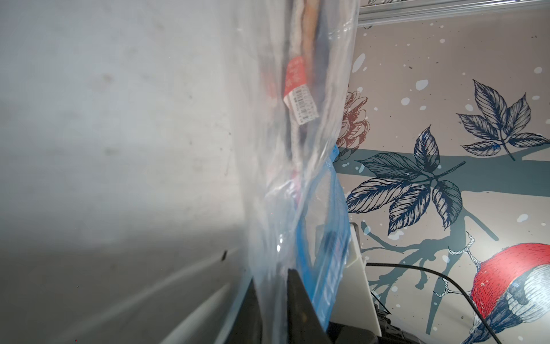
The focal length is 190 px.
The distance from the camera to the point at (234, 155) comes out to 7.3 centimeters.
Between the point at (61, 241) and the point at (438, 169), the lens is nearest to the point at (61, 241).
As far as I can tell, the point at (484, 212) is 52.5 centimeters from the camera.
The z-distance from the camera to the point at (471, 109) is 54.4 centimeters.
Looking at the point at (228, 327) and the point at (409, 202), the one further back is the point at (409, 202).
